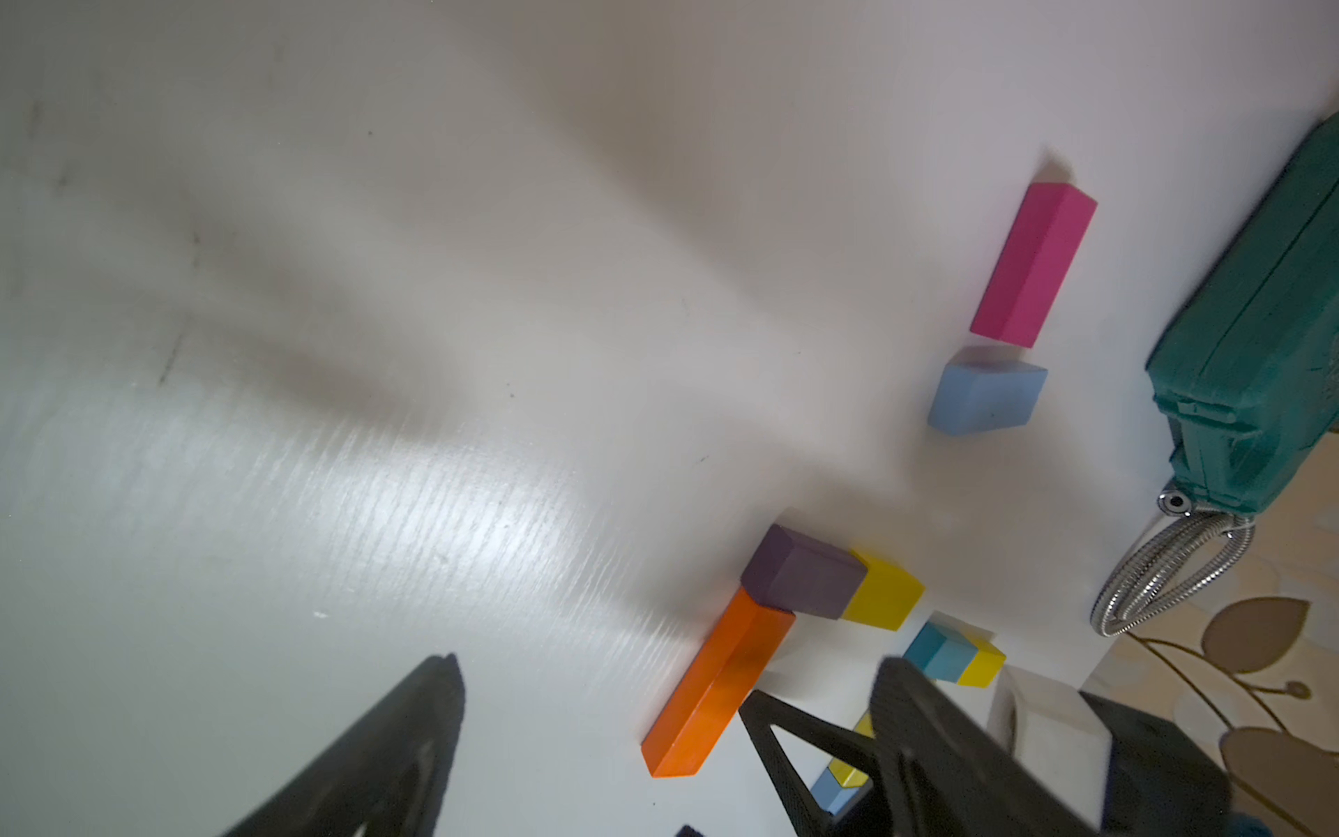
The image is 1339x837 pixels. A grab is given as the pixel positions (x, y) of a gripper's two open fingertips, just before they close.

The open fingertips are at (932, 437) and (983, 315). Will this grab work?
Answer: No

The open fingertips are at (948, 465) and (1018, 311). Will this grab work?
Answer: No

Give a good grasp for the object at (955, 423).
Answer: [[969, 443], [1028, 338]]

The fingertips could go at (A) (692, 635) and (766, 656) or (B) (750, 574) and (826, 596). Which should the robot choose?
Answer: A

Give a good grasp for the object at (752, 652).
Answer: [[819, 625], [904, 540]]

